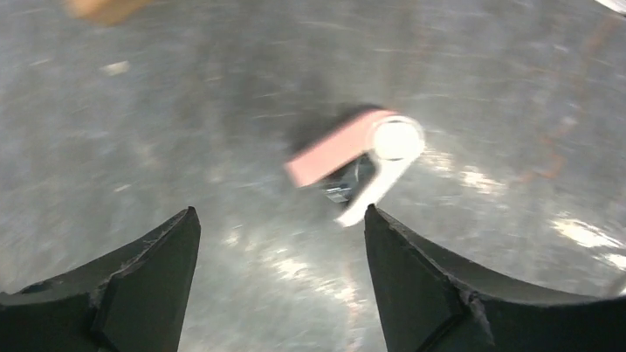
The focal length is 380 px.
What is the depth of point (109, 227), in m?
0.238
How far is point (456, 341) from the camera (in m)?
0.072
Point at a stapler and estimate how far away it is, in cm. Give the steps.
Pixel: (360, 159)
Endpoints: (333, 131), (390, 186)
Span in the image = √((390 − 333)² + (186 − 131)²) = 79 px
True span ≈ 4.2 cm
Distance from the camera = focal length × true span ÷ span in the image = 380 × 4.2 ÷ 79 = 20.2 cm
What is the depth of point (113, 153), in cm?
22.7
